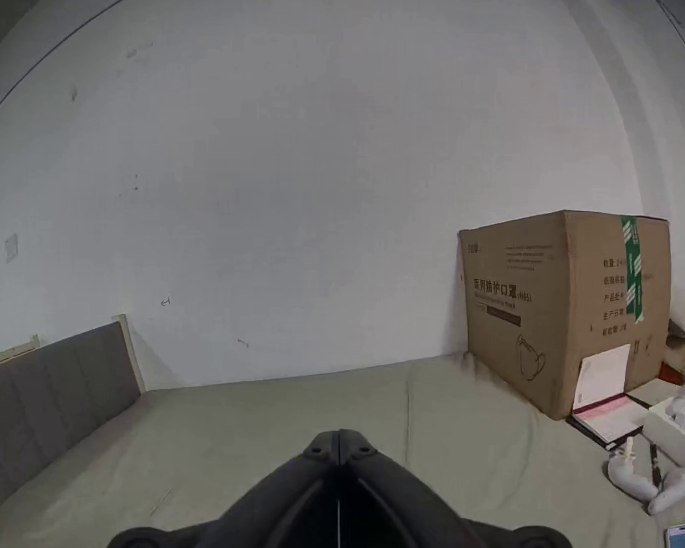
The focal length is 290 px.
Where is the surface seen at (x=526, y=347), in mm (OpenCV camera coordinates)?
(521, 188, 678)

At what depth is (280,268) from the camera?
1.09 m

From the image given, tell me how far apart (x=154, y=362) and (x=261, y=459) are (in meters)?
0.87

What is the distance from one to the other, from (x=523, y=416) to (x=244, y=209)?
1164 millimetres

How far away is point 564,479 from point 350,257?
3.161 ft

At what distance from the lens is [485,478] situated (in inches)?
15.49

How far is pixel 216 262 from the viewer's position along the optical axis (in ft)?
3.56

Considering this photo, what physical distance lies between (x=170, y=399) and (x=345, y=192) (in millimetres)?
1096

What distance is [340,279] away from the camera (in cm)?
109.9

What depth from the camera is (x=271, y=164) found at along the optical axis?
1.08m

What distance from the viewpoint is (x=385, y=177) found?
1.09 metres

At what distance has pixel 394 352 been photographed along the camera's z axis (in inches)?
43.83

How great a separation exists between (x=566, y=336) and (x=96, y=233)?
1.83m

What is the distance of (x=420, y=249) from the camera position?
1104 millimetres

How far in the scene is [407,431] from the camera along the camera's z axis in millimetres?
609

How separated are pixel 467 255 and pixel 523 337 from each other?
44.5 cm

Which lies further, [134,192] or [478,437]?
[134,192]

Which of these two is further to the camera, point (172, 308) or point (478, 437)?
point (172, 308)

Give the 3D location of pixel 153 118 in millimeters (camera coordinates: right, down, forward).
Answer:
(-869, -773, 1043)

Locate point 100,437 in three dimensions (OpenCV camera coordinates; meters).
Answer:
(-0.837, 0.523, 0.623)
